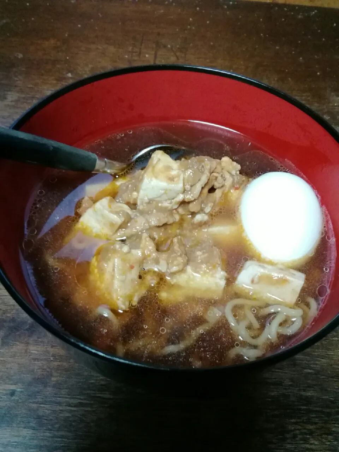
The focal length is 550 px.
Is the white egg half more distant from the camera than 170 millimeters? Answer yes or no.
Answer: yes
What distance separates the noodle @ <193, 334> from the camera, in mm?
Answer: about 262 millimeters
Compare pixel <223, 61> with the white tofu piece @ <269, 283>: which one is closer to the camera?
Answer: the white tofu piece @ <269, 283>
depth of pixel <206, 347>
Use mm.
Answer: about 259 millimeters
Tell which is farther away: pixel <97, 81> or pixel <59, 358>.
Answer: pixel <97, 81>
